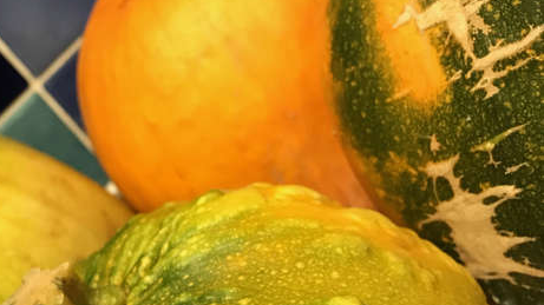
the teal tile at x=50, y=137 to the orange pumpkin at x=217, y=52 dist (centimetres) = 23
